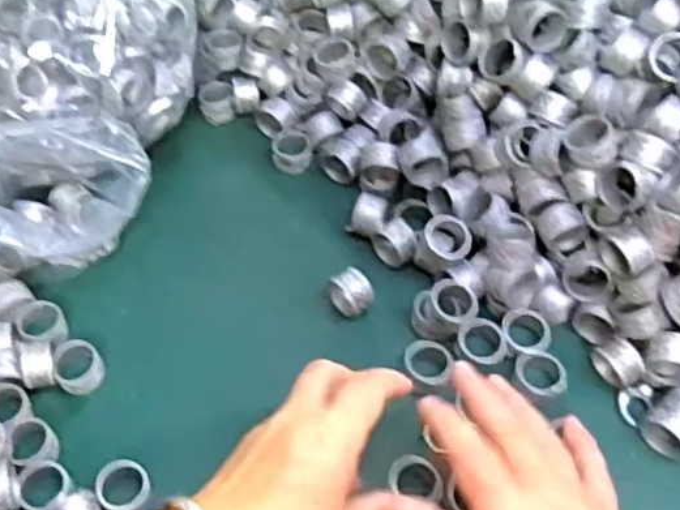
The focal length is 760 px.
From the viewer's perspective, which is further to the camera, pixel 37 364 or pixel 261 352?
pixel 261 352

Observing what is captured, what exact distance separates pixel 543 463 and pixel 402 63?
0.940 ft

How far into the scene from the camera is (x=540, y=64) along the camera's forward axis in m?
0.477

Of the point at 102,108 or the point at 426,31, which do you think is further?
the point at 426,31

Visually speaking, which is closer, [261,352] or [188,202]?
[261,352]

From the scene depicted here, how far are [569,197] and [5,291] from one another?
13.59 inches

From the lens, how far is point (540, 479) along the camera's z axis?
352 millimetres

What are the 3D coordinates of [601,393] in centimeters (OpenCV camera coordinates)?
(15.3, 8.2, 46.4)

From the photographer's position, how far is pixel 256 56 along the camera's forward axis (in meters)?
0.558

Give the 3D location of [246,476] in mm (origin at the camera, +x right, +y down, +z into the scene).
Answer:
(-41, 95, 327)

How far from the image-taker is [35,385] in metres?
0.428

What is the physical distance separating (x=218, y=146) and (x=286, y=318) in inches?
6.03

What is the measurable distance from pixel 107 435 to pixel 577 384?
279 mm

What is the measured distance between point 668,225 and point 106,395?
1.092 ft

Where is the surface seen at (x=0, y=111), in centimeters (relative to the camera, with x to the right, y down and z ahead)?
(-21.0, -8.9, 46.0)

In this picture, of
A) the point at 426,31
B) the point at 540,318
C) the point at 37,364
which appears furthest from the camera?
the point at 426,31

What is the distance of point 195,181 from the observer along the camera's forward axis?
0.542 meters

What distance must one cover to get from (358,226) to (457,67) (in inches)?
4.71

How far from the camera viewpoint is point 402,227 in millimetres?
498

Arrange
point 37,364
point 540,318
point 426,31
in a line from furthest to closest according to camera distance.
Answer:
point 426,31
point 540,318
point 37,364

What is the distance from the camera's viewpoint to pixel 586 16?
471 millimetres

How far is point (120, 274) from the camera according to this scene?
1.619 ft

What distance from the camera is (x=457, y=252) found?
479mm
